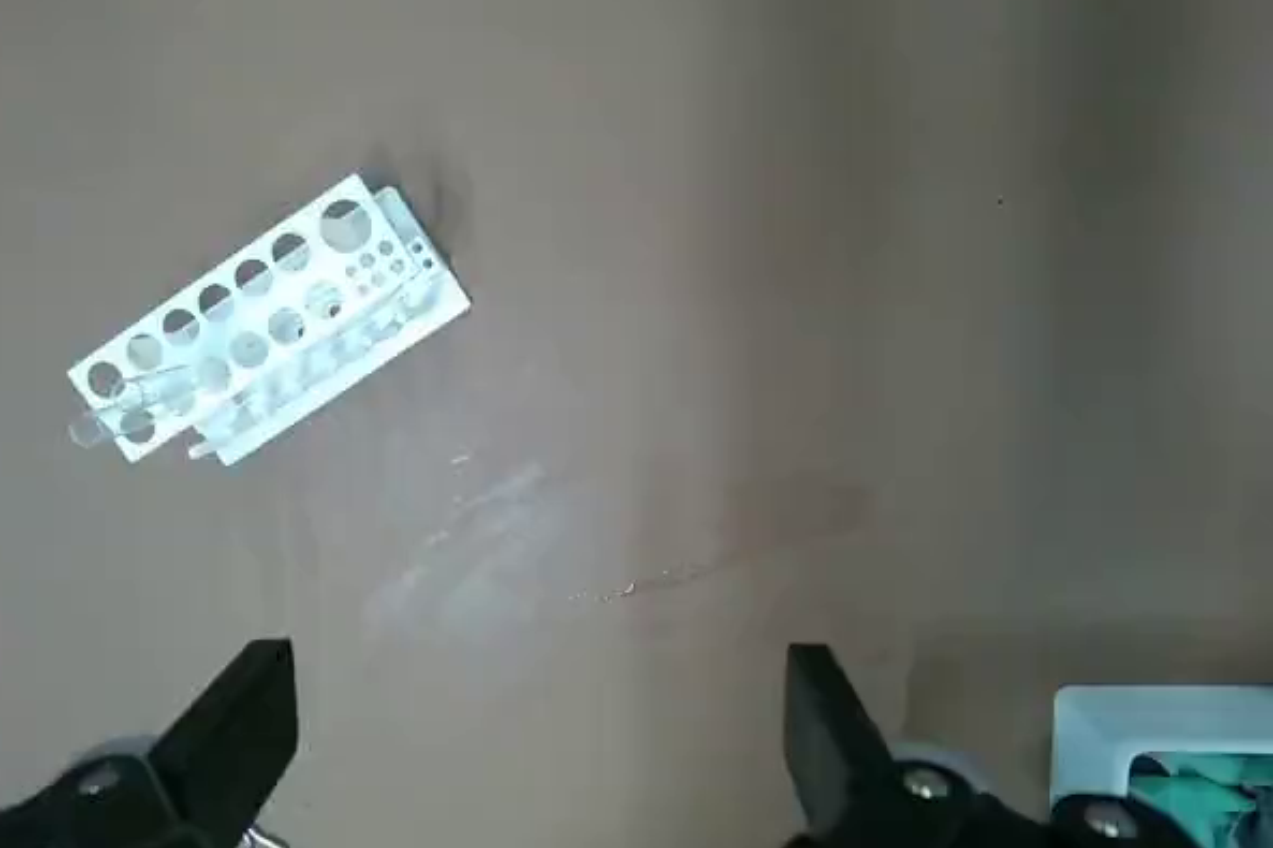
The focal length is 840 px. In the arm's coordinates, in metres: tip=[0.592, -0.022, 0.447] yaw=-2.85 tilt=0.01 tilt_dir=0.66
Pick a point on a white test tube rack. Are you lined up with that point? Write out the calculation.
White test tube rack: at (267, 320)
Going straight down, the gripper lands at: (594, 375)
Error right in the picture ≈ -0.194 m
Error up in the picture ≈ 0.045 m
Picture right, in the arm's axes = (cos(yaw), sin(yaw)) = (cos(-2.85), sin(-2.85)) = (-0.958, -0.287)
Picture up, in the arm's axes = (-sin(yaw), cos(yaw)) = (0.287, -0.958)
Move = error right · picture right + error up · picture up = -0.194 · (-0.958, -0.287) + 0.045 · (0.287, -0.958) = (0.199, 0.013) m
Target = tip + move = (0.592, -0.022) + (0.199, 0.013) = (0.791, -0.009) m
Length of the move = √(0.199² + 0.013²) = 0.199 m
Lined up (within 0.02 m)? 0.199 ≥ 0.02, so no
